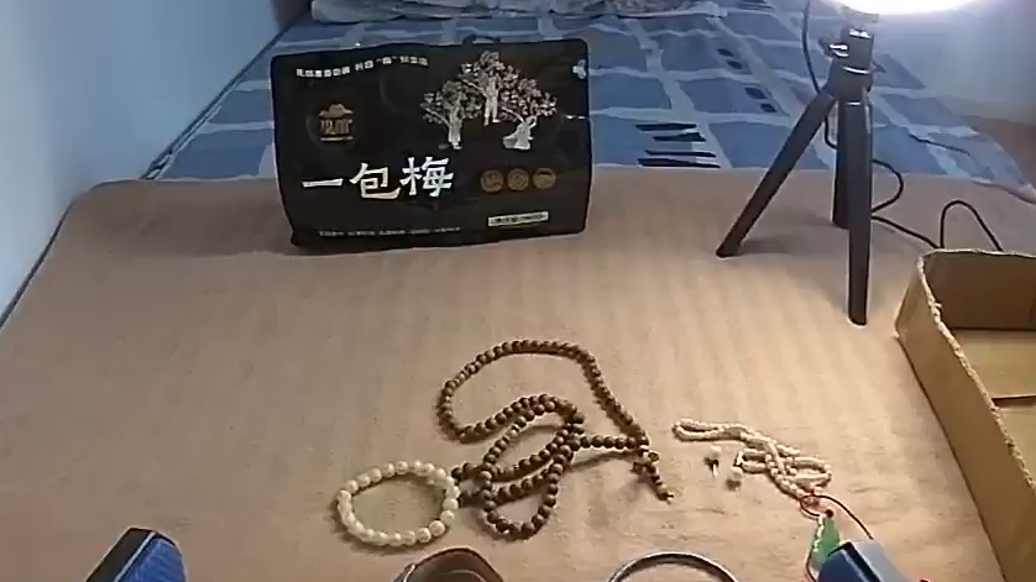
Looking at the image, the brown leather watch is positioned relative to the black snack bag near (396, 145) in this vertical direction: down.
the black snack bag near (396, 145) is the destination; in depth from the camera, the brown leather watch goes farther
